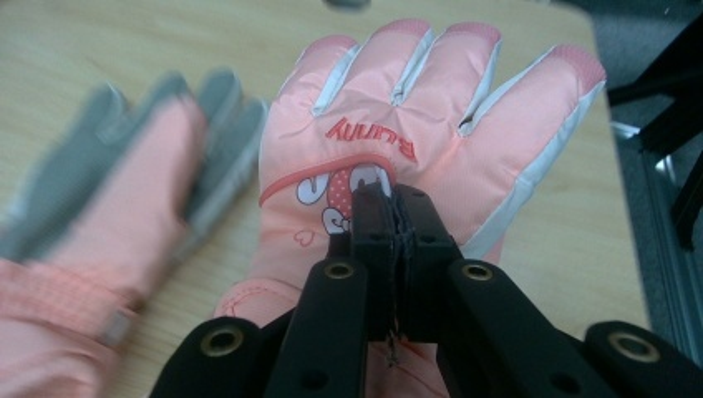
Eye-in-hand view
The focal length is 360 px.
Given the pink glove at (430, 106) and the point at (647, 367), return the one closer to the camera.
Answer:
The point at (647, 367)
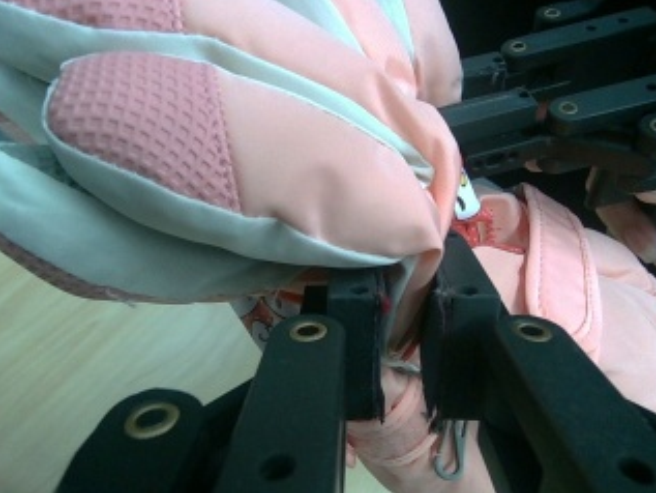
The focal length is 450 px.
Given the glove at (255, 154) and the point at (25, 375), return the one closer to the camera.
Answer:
The glove at (255, 154)
